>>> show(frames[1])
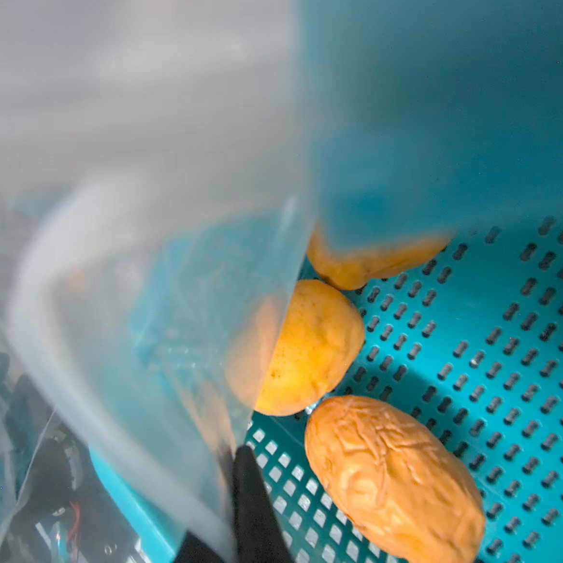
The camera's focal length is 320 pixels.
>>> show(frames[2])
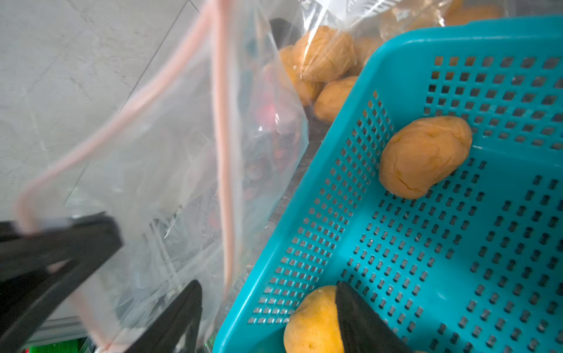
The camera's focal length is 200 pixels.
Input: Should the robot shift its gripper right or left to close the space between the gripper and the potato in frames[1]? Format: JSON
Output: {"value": "right"}
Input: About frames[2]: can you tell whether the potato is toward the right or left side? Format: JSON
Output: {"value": "right"}
